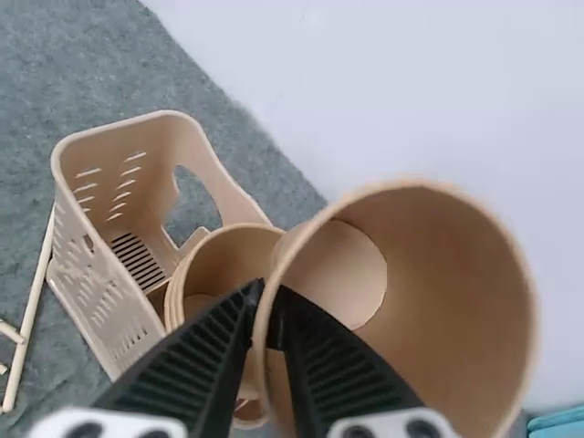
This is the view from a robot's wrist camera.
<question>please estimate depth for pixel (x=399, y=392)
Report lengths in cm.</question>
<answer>8.4 cm, roughly.</answer>
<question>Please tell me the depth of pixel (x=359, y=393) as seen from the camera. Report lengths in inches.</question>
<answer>Its depth is about 3.3 in.</answer>
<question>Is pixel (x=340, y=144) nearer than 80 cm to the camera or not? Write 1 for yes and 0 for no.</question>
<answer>1</answer>
